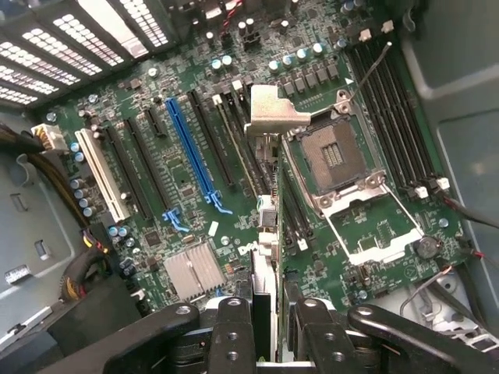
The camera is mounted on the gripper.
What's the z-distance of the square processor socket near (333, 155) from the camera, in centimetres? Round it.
28cm
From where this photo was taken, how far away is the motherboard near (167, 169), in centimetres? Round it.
28cm
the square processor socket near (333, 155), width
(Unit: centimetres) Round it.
5cm
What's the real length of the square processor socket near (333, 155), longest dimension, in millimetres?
67mm
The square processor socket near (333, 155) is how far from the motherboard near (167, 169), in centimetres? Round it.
15cm
